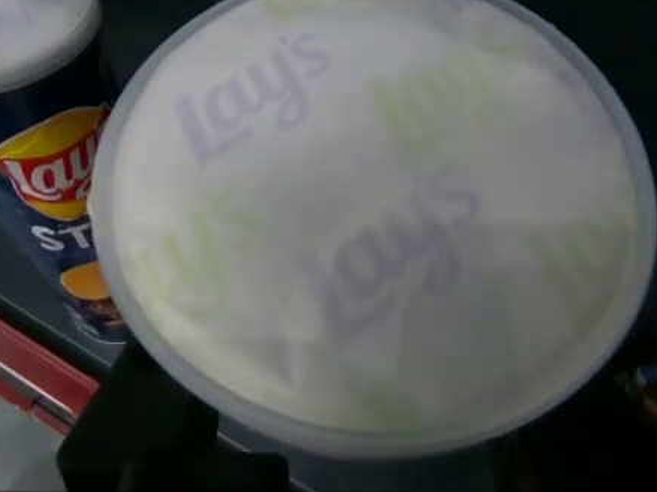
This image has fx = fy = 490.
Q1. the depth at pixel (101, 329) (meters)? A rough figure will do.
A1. 0.27 m, roughly.

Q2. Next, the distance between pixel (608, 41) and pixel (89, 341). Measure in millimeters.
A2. Around 368 mm, point to point.

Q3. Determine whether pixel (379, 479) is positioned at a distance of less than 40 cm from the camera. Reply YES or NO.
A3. YES

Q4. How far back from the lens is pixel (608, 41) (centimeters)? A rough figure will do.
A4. I'd estimate 31 cm.

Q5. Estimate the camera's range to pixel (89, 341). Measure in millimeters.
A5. Around 287 mm.

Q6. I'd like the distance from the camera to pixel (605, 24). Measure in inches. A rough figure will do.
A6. Maybe 12 in.

